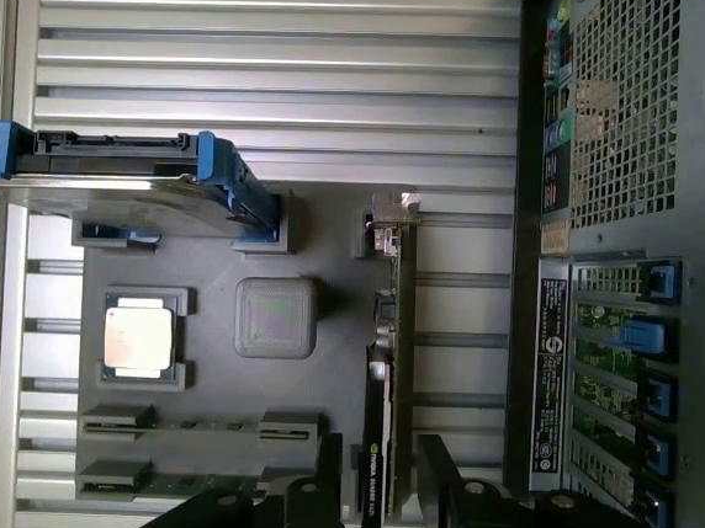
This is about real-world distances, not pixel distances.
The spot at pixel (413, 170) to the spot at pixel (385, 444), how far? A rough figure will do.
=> Approx. 18 centimeters.
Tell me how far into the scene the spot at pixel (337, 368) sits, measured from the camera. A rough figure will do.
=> Approx. 32 centimeters.
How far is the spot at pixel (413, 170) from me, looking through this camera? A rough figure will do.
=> Approx. 32 centimeters.
